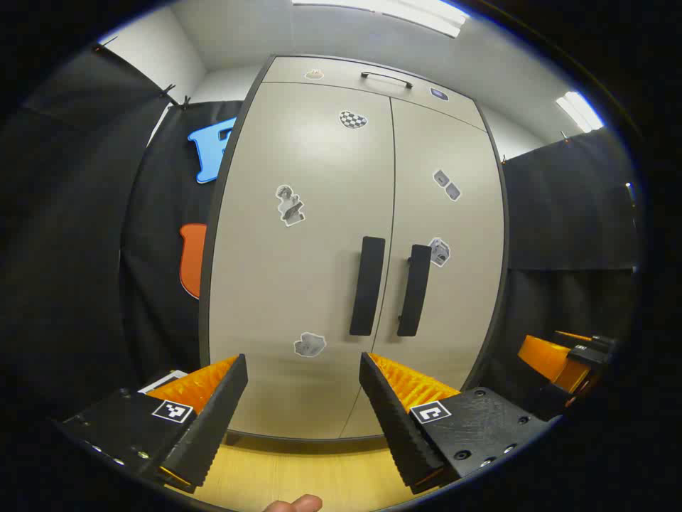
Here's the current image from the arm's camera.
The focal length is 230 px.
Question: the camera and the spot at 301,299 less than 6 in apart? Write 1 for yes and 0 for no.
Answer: 0

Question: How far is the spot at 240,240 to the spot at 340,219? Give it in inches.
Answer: 5.5 in

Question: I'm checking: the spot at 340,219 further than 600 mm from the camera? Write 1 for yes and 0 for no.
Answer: 0

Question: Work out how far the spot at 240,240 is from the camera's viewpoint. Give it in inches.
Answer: 11.0 in

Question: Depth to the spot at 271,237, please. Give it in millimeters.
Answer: 289 mm

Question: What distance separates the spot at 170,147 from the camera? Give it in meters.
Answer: 0.592 m

